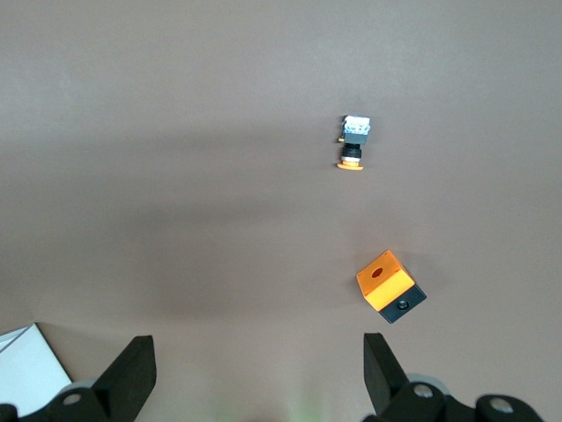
Which is farther out, the spot at (124, 399) or the spot at (216, 137)?

The spot at (216, 137).

i need the depth for the spot at (163, 260)

Around 608 mm.

How far is the spot at (203, 159) from me, looking through this camera?

Around 554 mm.

How far is the button seen at (353, 145) located from the spot at (307, 170)?

Around 80 mm.

Guess how far the button seen at (353, 145) is from the lens.

Around 525 mm.

